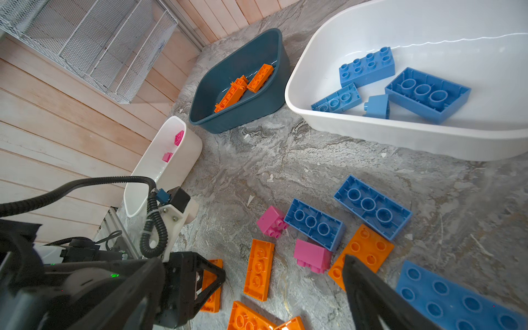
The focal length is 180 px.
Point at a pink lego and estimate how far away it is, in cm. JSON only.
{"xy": [312, 256], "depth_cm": 19.5}
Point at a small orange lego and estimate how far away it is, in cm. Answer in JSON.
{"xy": [261, 255], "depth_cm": 25.4}
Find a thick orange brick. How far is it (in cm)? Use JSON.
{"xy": [211, 306], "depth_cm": 26.7}
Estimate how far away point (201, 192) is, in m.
0.401
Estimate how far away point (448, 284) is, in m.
0.141
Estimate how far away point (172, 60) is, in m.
0.775
